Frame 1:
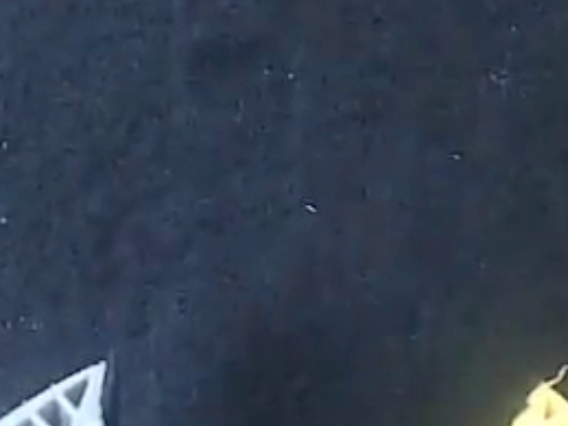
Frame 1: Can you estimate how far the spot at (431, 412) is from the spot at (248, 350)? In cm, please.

3.1 centimetres

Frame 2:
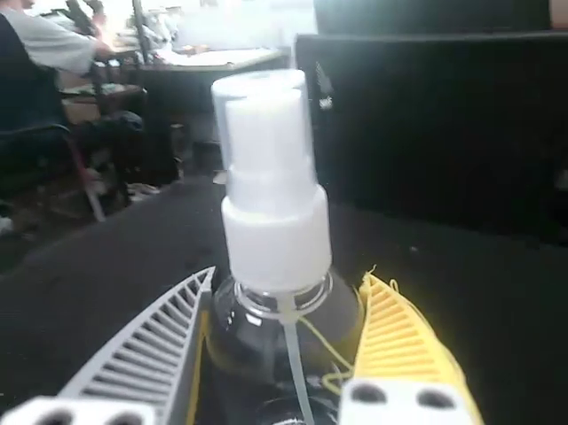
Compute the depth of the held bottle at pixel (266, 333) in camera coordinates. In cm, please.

10.1 centimetres

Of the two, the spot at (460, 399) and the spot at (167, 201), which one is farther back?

The spot at (167, 201)

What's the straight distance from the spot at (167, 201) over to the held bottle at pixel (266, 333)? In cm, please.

45.6 centimetres

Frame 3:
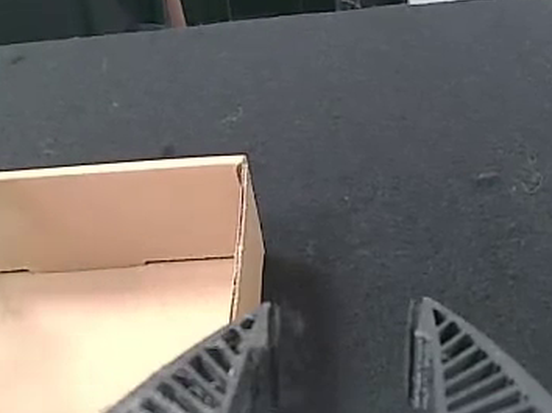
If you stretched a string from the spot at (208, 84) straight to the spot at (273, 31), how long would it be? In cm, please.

6.4 centimetres

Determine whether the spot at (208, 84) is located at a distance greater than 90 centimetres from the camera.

No

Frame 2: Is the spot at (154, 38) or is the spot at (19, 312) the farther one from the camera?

The spot at (154, 38)

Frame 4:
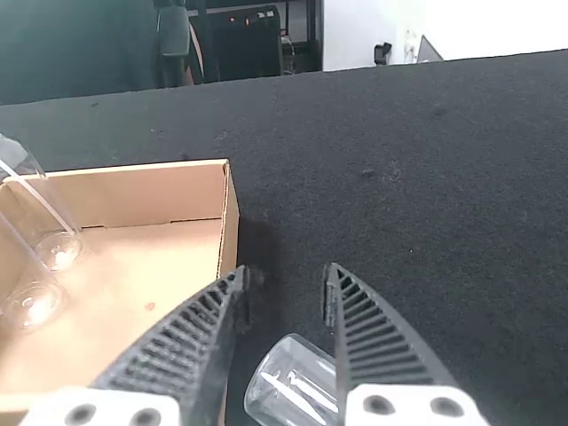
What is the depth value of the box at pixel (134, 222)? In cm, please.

29.2 centimetres

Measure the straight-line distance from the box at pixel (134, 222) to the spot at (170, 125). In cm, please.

13.3 centimetres

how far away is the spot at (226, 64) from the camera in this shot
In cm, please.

159.2 centimetres

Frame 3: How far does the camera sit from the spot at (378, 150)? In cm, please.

33.8 centimetres

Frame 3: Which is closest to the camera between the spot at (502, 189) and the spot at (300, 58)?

The spot at (502, 189)

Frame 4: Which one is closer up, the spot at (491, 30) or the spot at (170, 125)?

The spot at (170, 125)

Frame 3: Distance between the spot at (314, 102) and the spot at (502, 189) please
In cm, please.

11.6 centimetres

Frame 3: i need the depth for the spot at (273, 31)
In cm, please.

43.8 centimetres

